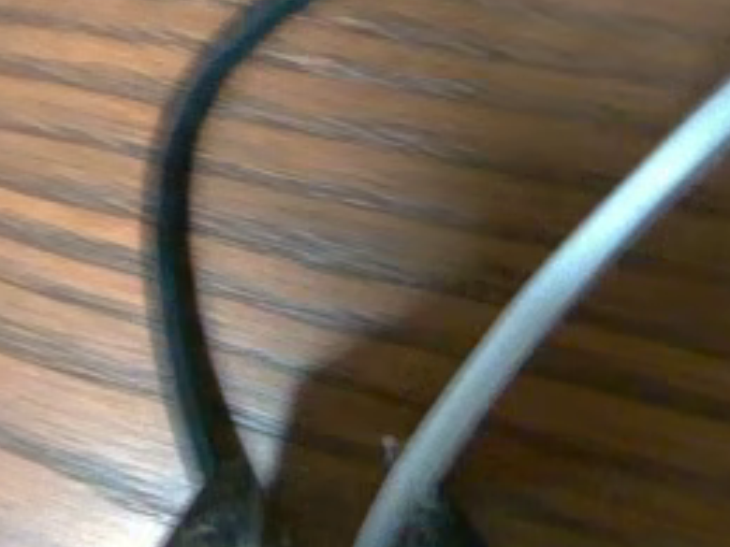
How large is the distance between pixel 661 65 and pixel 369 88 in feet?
0.105

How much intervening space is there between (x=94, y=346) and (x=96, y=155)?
0.024 m

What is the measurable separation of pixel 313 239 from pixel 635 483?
0.144ft

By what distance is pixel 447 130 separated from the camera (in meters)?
0.104

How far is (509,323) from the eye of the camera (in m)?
0.102

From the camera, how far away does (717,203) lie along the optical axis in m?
0.098

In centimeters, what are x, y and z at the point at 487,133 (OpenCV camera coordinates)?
(1.3, -1.6, 10.3)

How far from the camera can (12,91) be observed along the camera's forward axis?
11.4cm

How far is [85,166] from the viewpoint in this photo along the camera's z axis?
0.112 metres

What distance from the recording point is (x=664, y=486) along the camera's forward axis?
0.099 metres

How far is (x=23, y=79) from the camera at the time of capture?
0.114 metres

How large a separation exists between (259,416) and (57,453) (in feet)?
0.089

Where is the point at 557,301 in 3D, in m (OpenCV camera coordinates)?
(0.021, 0.003, 0.101)

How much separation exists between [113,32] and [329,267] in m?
0.041

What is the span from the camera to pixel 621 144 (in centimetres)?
10.0

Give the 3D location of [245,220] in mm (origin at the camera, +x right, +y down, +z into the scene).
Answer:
(-14, -6, 108)

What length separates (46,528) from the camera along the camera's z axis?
113 mm
